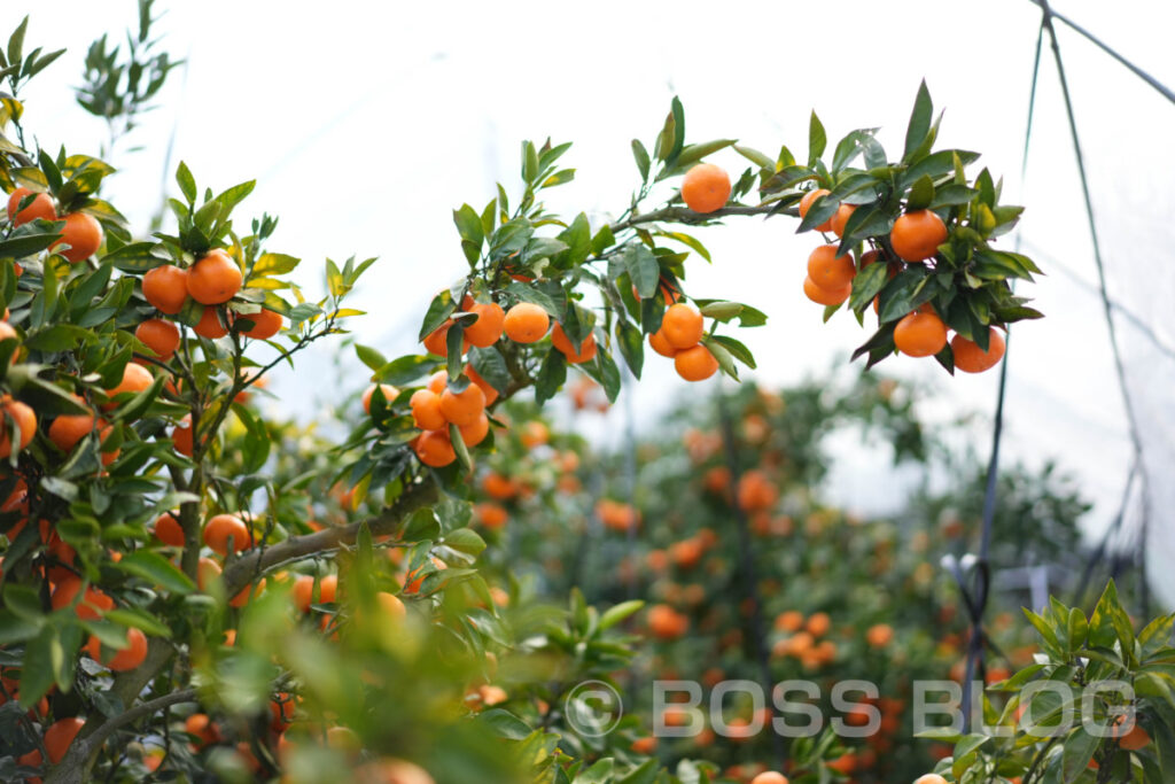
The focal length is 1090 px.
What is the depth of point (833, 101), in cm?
198.7
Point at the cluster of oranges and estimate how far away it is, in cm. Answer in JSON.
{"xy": [910, 249], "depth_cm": 124.6}
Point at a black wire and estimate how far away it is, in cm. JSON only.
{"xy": [990, 489], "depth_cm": 167.6}
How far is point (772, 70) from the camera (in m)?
2.071
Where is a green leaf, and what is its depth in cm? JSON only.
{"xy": [156, 572], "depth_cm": 101.8}
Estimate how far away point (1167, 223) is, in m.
1.566
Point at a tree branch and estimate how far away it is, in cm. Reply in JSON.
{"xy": [326, 538], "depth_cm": 134.3}
